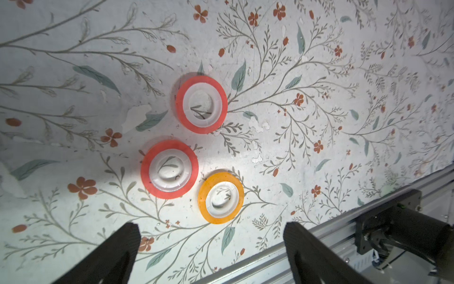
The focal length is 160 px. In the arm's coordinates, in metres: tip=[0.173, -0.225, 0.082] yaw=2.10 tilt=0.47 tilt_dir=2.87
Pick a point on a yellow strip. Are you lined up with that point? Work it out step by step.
Yellow strip: at (218, 178)
Spot straight below the gripper: (192, 184)
Error right in the image ~ 0.029 m
Error up in the image ~ 0.000 m
Image right, in the arm's axes = (cos(yaw), sin(yaw)) = (cos(2.10), sin(2.10)) = (-0.505, 0.863)
Image up, in the arm's axes = (-sin(yaw), cos(yaw)) = (-0.863, -0.505)
Move = error right * image right + error up * image up = 0.029 * (-0.505, 0.863) + 0.000 * (-0.863, -0.505) = (-0.015, 0.025) m
Goal = tip + move = (0.173, -0.225) + (-0.015, 0.025) = (0.158, -0.200) m
Distance to move = sqrt((-0.015)**2 + 0.025**2) = 0.029 m
Lined up (within 0.02 m)? 0.029 >= 0.02, so no
